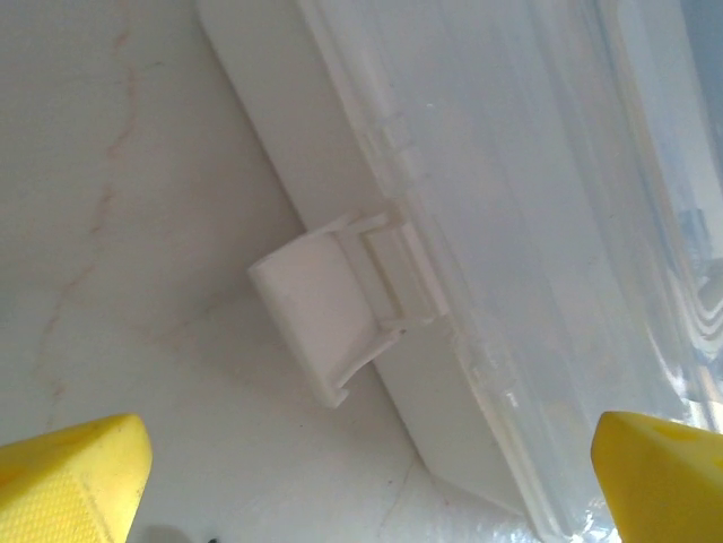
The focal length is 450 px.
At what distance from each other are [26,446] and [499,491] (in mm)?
160

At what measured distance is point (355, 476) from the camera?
0.652ft

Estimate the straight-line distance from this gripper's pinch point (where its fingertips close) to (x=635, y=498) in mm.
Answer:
51

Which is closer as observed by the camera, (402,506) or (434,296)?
(434,296)

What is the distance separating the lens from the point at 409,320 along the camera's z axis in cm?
14.6

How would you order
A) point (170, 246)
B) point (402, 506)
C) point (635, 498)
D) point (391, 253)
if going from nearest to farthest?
point (635, 498) → point (391, 253) → point (170, 246) → point (402, 506)

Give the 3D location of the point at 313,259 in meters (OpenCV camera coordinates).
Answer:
(-0.016, -0.004, 0.145)

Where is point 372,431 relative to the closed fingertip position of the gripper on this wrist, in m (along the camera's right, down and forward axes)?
(0.003, 0.040, 0.112)

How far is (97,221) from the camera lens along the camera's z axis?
147mm

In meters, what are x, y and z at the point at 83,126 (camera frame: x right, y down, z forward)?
(-0.093, -0.048, 0.146)

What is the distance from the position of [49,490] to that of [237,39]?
0.502ft

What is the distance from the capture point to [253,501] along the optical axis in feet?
0.560

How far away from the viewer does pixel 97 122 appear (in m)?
0.149

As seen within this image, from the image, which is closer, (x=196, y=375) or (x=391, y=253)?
(x=391, y=253)

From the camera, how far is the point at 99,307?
0.477ft

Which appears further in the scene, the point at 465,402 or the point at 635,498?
the point at 465,402

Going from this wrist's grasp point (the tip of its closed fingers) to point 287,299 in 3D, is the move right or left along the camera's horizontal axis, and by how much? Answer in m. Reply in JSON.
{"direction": "left", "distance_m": 0.025}

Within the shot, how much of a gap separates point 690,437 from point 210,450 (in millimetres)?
147

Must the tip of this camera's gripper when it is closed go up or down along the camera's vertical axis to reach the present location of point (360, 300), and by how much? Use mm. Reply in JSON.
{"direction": "up", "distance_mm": 25}

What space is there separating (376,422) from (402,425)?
16mm

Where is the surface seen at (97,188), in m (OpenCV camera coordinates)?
(-0.089, -0.028, 0.148)

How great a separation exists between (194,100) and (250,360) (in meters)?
0.102

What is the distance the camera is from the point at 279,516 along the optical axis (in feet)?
0.579

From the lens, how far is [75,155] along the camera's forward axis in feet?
0.474

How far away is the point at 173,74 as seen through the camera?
0.165 metres

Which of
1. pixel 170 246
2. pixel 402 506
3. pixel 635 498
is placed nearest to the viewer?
pixel 635 498

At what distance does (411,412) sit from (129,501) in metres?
0.132
